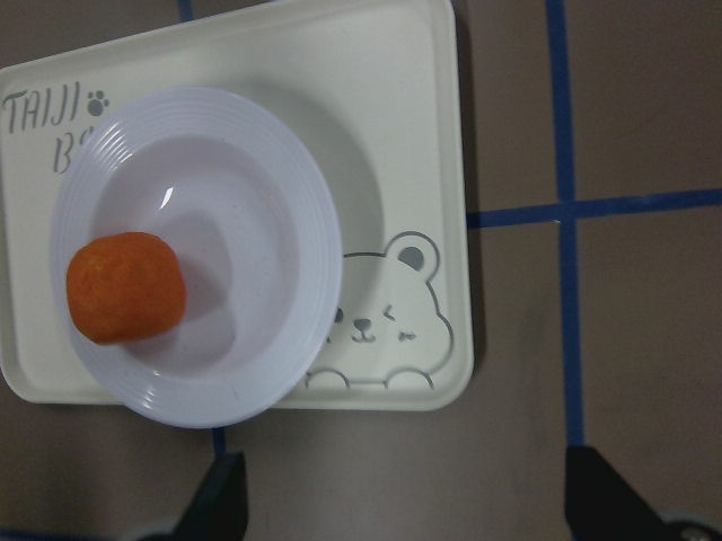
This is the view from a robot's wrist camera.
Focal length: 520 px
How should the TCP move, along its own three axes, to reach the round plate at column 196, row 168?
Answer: 0.129 metres to the left, 0.110 metres up, 0.214 metres forward
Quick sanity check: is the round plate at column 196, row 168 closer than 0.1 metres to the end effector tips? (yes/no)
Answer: No
